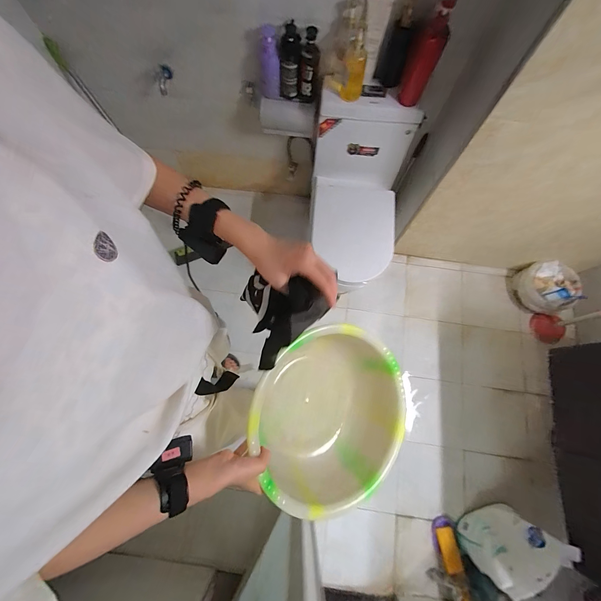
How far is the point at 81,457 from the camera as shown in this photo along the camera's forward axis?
23.0 centimetres

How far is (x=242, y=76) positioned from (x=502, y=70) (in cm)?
86.7

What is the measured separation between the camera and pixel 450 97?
1073 mm

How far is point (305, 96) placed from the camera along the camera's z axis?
3.384 feet

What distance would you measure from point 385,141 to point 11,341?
1.190 m

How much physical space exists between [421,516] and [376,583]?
31.4cm

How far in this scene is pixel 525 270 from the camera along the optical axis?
1.483 metres

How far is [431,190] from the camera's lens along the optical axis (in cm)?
110.3

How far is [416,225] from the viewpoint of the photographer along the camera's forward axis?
4.473ft

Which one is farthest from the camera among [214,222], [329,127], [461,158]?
[329,127]

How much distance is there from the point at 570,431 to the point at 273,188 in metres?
1.625

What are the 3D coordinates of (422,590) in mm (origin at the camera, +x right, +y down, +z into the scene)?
(508, 1207, 1198)

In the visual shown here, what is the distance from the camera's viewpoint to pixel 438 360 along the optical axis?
145.6 centimetres

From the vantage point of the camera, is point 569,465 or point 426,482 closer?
point 569,465

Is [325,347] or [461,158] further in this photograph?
[461,158]

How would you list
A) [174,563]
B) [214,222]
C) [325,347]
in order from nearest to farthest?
[214,222], [325,347], [174,563]

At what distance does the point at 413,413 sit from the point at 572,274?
100.2cm

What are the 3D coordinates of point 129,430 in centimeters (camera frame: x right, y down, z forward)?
(-17.9, 13.6, 30.3)

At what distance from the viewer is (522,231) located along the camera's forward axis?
122.0 centimetres

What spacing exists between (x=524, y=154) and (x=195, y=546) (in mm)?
1888

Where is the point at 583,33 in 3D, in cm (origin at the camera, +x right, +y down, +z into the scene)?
(56.0, -52.8, 57.1)

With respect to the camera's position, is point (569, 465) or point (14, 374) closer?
point (14, 374)

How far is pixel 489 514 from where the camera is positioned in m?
1.164
